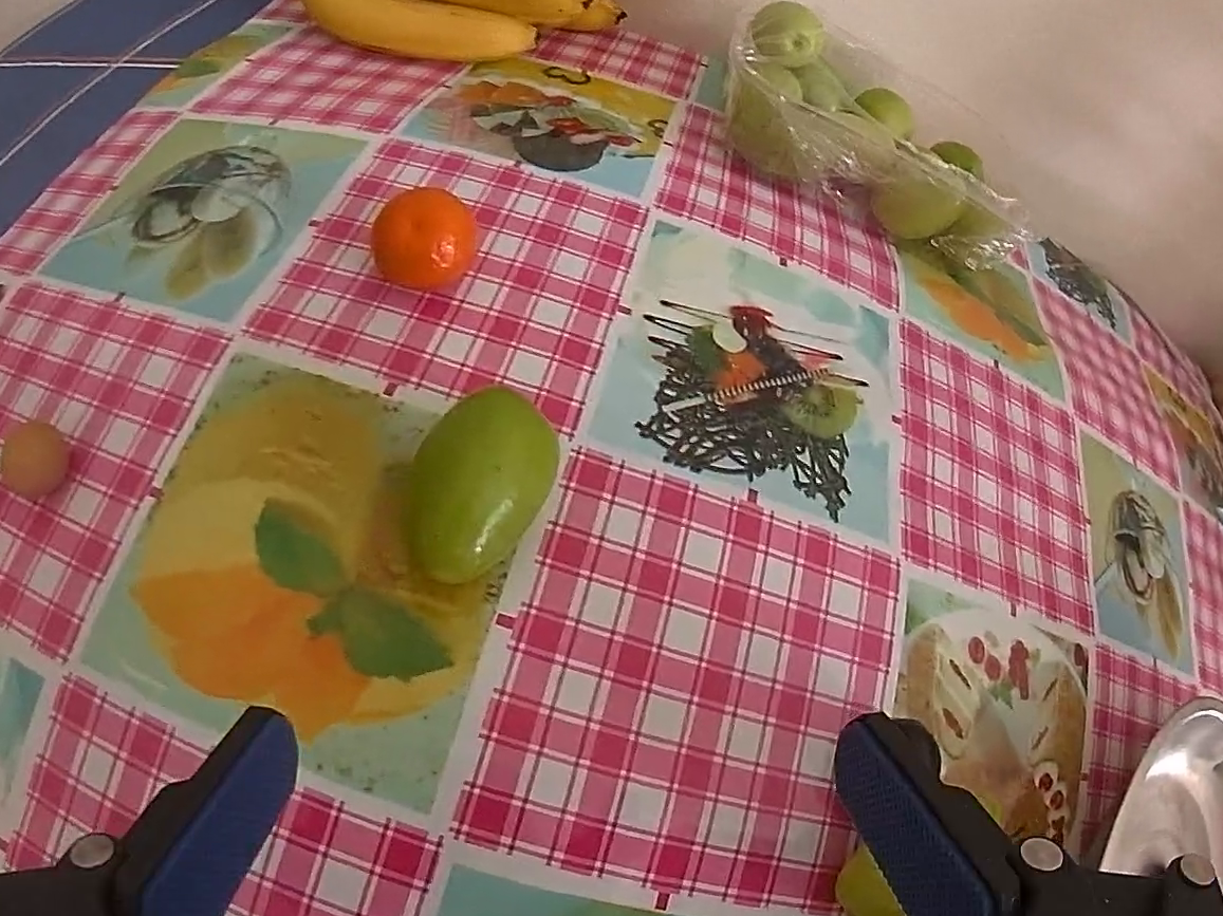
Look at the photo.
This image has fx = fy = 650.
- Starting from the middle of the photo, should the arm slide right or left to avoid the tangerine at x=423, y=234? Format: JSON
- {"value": "right"}
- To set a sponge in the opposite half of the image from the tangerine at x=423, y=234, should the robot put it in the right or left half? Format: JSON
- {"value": "right"}
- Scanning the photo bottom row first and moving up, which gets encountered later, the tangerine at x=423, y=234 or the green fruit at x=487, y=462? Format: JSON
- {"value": "the tangerine"}
